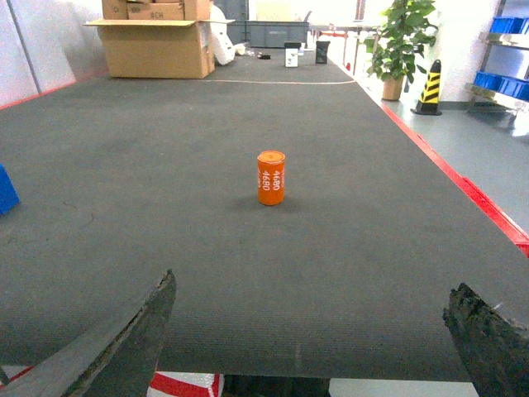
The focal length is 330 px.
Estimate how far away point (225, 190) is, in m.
0.604
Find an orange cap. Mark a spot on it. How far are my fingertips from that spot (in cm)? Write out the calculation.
Where the fingertips would meet: at (296, 280), depth ≈ 10.1 cm
Orange cap: at (271, 177), depth ≈ 52.8 cm
Ahead = object depth − fingertip depth = 52.8 − 10.1 = 42.7 cm
Right of the fingertips ≈ -0.2 cm
Down from the fingertips ≈ -6.8 cm
Total distance = √(ahead² + right² + down²) = √(42.7² + (-0.2)² + (-6.8)²) = 43.2 cm
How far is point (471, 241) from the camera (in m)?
0.476
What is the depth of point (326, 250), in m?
0.457
